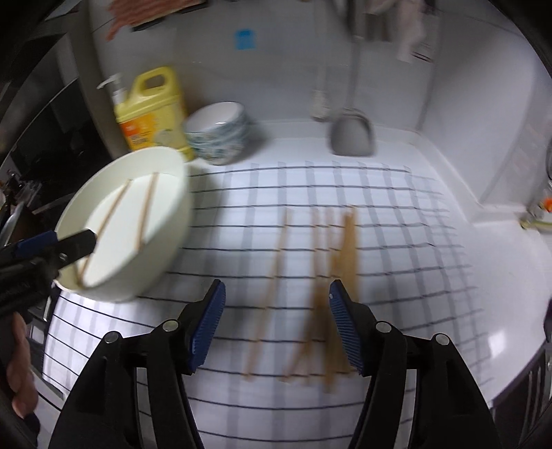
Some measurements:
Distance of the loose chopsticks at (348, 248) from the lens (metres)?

0.273 m

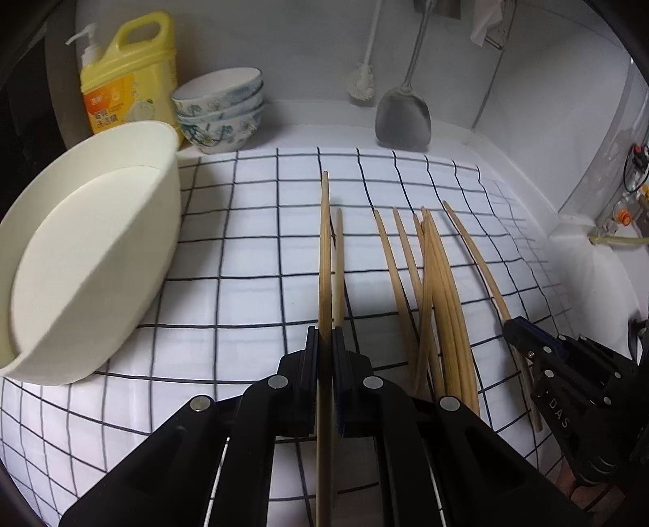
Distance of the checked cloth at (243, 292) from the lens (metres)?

0.175 m

